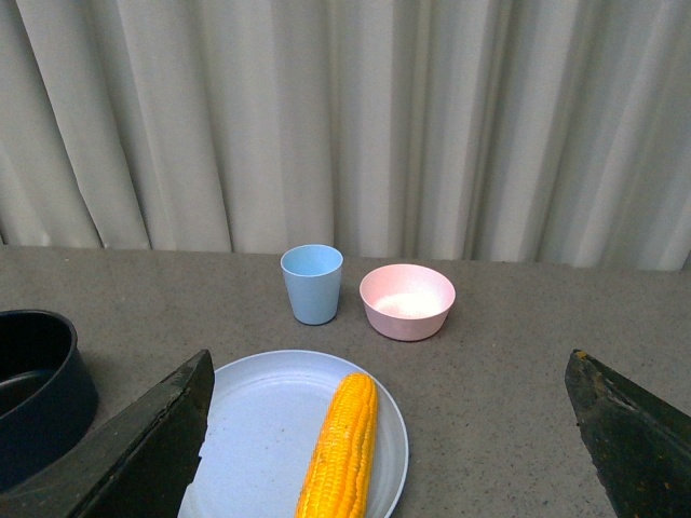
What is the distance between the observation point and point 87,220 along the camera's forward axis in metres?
0.734

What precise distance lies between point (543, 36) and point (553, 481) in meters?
0.516

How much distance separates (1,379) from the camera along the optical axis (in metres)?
0.454

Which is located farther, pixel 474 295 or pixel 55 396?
pixel 474 295

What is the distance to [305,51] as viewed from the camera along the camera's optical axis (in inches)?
22.08

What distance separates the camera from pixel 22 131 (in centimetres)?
63.4

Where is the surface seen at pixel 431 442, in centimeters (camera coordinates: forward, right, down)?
(40.1, 8.0, 16.8)

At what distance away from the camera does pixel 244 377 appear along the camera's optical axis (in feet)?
1.485

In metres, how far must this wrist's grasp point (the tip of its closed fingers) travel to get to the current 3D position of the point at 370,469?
0.305

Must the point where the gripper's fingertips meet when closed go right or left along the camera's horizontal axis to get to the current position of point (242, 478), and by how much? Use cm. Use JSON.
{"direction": "left", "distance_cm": 9.7}

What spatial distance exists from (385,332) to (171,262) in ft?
1.277

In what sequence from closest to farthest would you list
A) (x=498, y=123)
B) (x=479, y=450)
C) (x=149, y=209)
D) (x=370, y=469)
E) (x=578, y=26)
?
(x=370, y=469) < (x=479, y=450) < (x=578, y=26) < (x=498, y=123) < (x=149, y=209)

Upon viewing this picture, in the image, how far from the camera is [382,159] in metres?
0.630

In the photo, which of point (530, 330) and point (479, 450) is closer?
point (479, 450)

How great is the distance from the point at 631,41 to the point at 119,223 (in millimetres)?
790

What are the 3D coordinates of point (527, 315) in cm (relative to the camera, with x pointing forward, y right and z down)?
(56.8, 24.1, 6.8)

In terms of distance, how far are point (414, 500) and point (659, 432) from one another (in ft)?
1.068

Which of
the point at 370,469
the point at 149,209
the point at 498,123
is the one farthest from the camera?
the point at 149,209

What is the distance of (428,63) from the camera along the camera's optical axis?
58.8 centimetres

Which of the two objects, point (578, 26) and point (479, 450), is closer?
point (479, 450)

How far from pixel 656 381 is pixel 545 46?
424 millimetres

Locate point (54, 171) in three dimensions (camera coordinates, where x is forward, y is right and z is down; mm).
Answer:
(674, -461, -147)

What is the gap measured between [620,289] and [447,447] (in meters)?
0.401

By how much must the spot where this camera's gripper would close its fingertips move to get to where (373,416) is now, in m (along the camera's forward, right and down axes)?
(0.279, 0.016, 0.112)

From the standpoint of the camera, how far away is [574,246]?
2.233 ft

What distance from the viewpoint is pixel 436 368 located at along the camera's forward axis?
48.5cm

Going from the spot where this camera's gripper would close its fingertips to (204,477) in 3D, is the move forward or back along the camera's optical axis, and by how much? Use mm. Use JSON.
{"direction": "forward", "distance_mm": 270}
